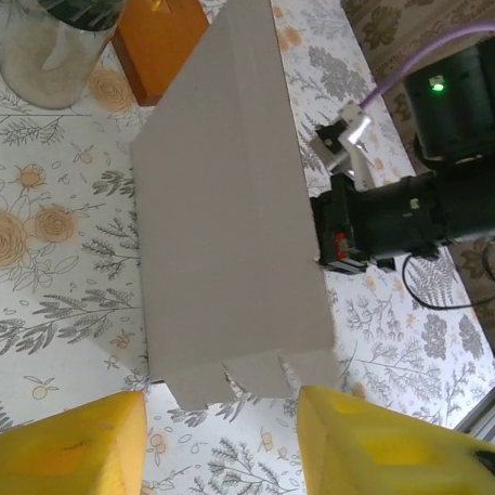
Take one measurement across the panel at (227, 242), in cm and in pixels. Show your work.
Actual size ≈ 20.5 cm
Endpoints: (200, 42), (247, 389)
Apparent size = √((247 - 200)² + (389 - 42)²) = 350 px
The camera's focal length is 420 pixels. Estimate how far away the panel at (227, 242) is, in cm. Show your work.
Depth = focal length × actual size / apparent size = 420 × 20.5 / 350 = 24.6 cm
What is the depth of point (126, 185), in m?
0.348
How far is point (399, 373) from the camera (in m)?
0.472
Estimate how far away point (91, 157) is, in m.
0.338
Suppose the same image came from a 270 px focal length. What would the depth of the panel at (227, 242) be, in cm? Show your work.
Depth = focal length × actual size / apparent size = 270 × 20.5 / 350 = 15.8 cm
